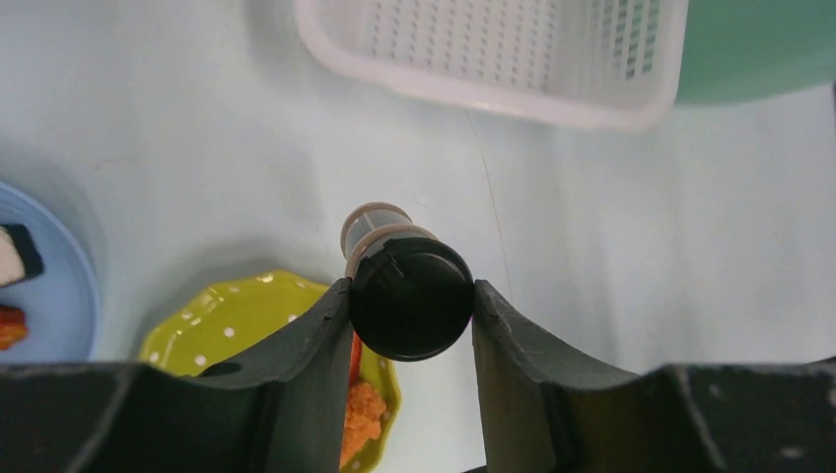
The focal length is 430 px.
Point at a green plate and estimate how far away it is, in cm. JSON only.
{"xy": [242, 309], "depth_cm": 32.3}
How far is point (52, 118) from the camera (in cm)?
29.9
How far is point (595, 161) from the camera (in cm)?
40.6
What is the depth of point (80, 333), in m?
0.299
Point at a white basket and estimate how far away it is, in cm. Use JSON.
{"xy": [555, 61], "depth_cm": 39.0}
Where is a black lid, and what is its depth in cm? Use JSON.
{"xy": [410, 300], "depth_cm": 14.1}
